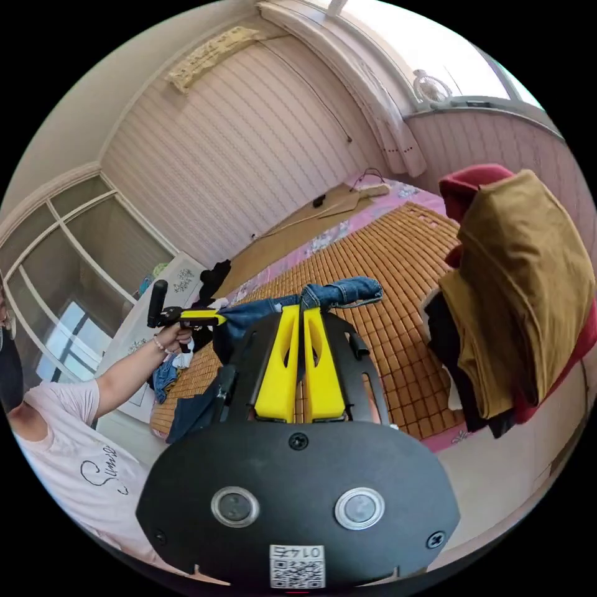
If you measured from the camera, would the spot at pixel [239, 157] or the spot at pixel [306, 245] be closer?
Of the spot at pixel [239, 157] and the spot at pixel [306, 245], the camera is closer to the spot at pixel [306, 245].
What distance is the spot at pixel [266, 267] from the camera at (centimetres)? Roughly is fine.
The spot at pixel [266, 267] sits 124 centimetres from the camera.
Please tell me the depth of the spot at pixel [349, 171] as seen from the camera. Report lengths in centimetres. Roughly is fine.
Relative to the camera, the spot at pixel [349, 171] sits at a depth of 147 centimetres.
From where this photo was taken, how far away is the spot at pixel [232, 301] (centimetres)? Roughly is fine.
The camera is separated from the spot at pixel [232, 301] by 122 centimetres.
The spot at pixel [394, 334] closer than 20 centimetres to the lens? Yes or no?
no
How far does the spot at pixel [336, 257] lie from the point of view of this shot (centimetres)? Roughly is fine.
In camera coordinates, the spot at pixel [336, 257] has a depth of 79 centimetres.
